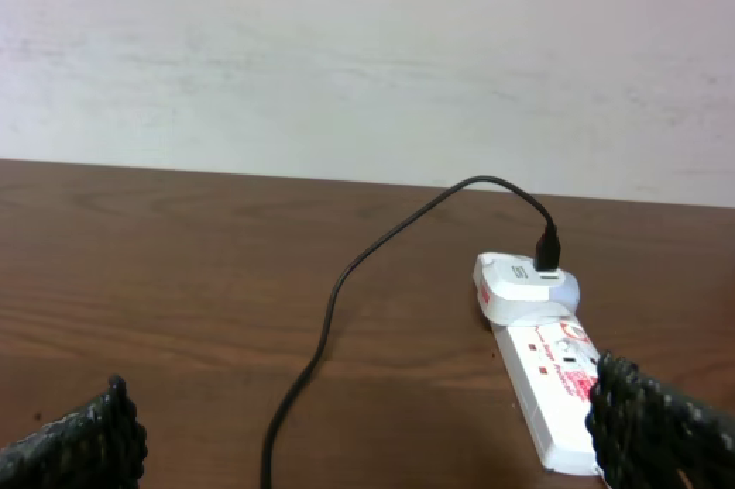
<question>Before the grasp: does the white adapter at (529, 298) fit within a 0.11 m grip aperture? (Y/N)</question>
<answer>Y</answer>
